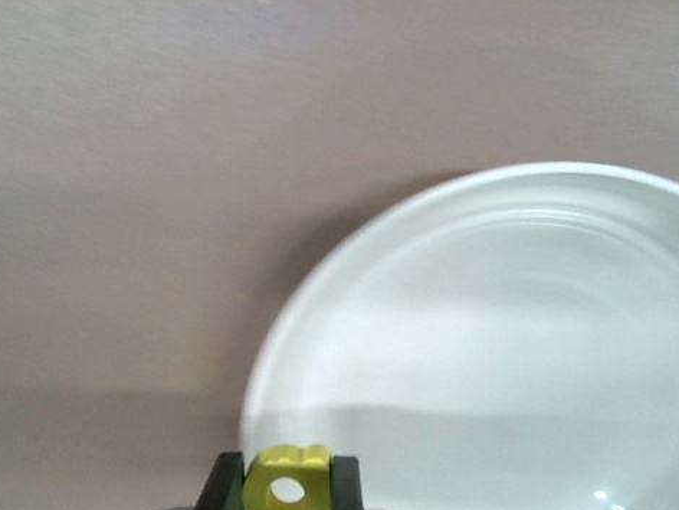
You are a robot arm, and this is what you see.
Would you say the beige plate at (x=538, y=372) lies more than 11 cm from where the camera is? Return a boolean. -> true
How far away does the surface at (x=156, y=346) sit from the point where this was shot? (Unit: cm) Just the number. -> 20.4
What distance separates the beige plate at (x=538, y=372) from the surface at (x=534, y=337)? (Unit: cm) Just the number. -> 1.4
distance camera the surface at (x=69, y=419)
(Unit: cm) Just the number. -> 21.0
how far is the surface at (x=354, y=443) from the surface at (x=508, y=440) in real life
(Unit: cm) Just the number. -> 5.9
In this picture, how far from the camera is the surface at (x=514, y=136)? (Unit: cm) Just the number. -> 19.2
Give the depth of the surface at (x=354, y=443) relative to the camera. (Unit: cm) Just the number. -> 20.7
What distance separates the surface at (x=534, y=337) from the camera? (Unit: cm) Just the number. -> 20.1
